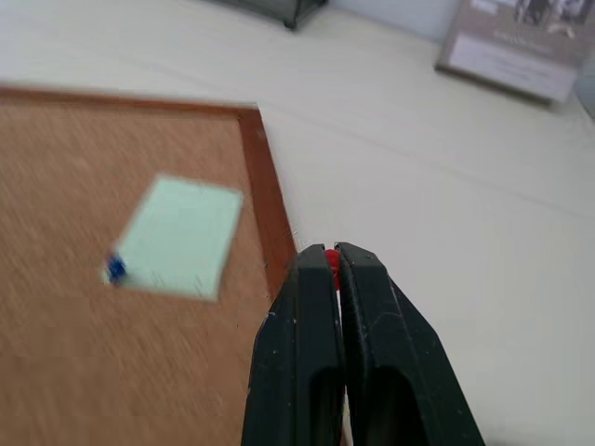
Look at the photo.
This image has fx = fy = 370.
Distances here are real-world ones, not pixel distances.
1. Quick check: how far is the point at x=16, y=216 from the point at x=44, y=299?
4.9 cm or so.
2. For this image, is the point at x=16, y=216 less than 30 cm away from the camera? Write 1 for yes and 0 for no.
1
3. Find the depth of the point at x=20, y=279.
The point at x=20, y=279 sits about 14.6 cm away.
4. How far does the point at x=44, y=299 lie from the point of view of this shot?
The depth is 14.2 cm.
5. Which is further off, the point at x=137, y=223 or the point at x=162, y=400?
The point at x=137, y=223, it's more distant.
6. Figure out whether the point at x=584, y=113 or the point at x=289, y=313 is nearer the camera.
That's the point at x=289, y=313.
